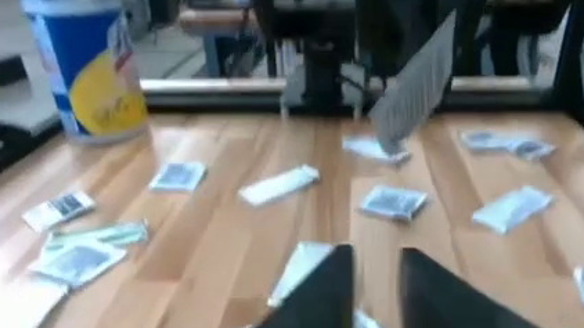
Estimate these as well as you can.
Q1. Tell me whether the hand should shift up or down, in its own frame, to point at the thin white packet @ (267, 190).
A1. down

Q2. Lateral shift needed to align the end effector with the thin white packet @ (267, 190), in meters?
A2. 0.092 meters to the left

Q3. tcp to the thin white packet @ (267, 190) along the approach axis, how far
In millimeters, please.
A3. around 352 millimeters

